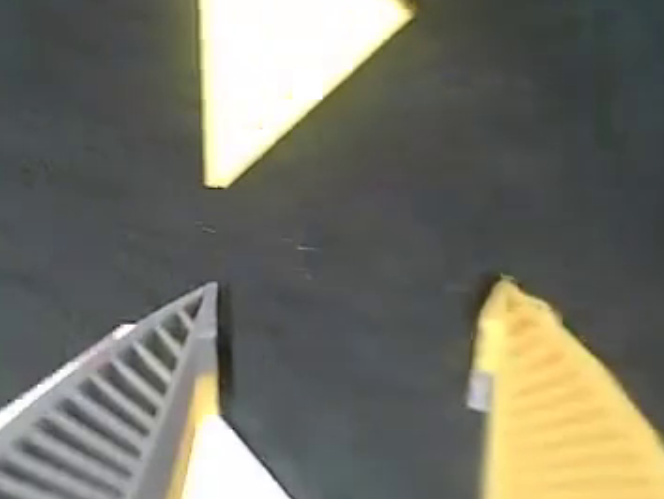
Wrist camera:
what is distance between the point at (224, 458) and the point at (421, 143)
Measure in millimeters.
123 millimeters
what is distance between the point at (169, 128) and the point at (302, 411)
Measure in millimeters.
95 millimeters
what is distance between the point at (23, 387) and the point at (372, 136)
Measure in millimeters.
148 millimeters
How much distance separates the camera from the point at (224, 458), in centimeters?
27.6 centimeters
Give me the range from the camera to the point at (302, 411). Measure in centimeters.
26.3 centimeters
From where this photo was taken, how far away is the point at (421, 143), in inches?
8.7 inches
